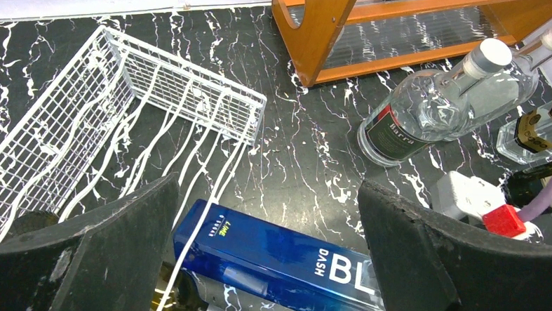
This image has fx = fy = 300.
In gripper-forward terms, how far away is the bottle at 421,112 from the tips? In the gripper's forward direction, the gap from the tips to the bottle at 421,112 measures 18.5 centimetres.
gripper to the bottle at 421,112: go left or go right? The lateral correction needed for the bottle at 421,112 is to the right.
